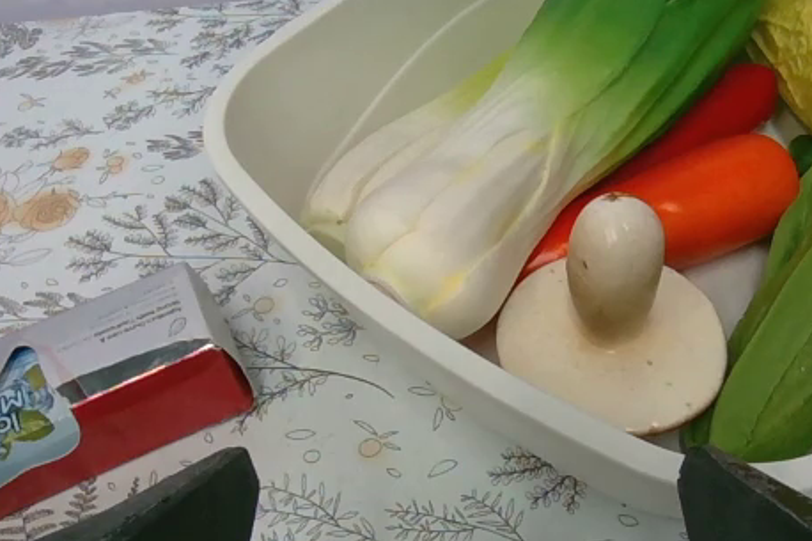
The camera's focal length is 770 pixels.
Depth of the beige mushroom from the viewer? Answer in a sentence. -> That's 24.6 centimetres.
left/right distance from the fingertips to the beige mushroom
Tell me briefly. -> Roughly 4.6 centimetres to the right.
